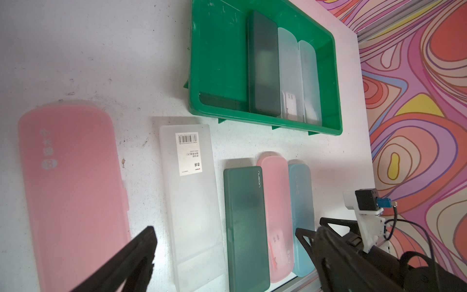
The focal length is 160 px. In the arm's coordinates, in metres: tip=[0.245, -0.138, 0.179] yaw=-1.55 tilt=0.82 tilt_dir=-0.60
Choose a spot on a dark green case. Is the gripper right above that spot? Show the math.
Dark green case: pixel (245, 215)
Spot straight below the gripper: (176, 201)
Error right in the image ≈ 0.113 m
Error up in the image ≈ -0.031 m
Image right, in the arm's axes = (cos(yaw), sin(yaw)) = (cos(-1.55), sin(-1.55)) = (0.021, -1.000)
Image up, in the arm's axes = (-sin(yaw), cos(yaw)) = (1.000, 0.021)
Move = error right * image right + error up * image up = 0.113 * (0.021, -1.000) + (-0.031) * (1.000, 0.021) = (-0.029, -0.114) m
Target = tip + move = (0.245, -0.138) + (-0.029, -0.114) = (0.216, -0.252) m
Length of the move = sqrt((-0.029)^2 + (-0.114)^2) = 0.118 m
Lined up (within 0.02 m)? 0.118 >= 0.02, so no
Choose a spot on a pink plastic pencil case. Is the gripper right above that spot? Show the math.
Pink plastic pencil case: pixel (274, 166)
Spot straight below the gripper: (176, 201)
Error right in the image ≈ 0.189 m
Error up in the image ≈ 0.045 m
Image right, in the arm's axes = (cos(yaw), sin(yaw)) = (cos(-1.55), sin(-1.55)) = (0.021, -1.000)
Image up, in the arm's axes = (-sin(yaw), cos(yaw)) = (1.000, 0.021)
Move = error right * image right + error up * image up = 0.189 * (0.021, -1.000) + 0.045 * (1.000, 0.021) = (0.049, -0.188) m
Target = tip + move = (0.245, -0.138) + (0.049, -0.188) = (0.294, -0.326) m
Length of the move = sqrt(0.049^2 + (-0.188)^2) = 0.194 m
Lined up (within 0.02 m)? 0.194 >= 0.02, so no
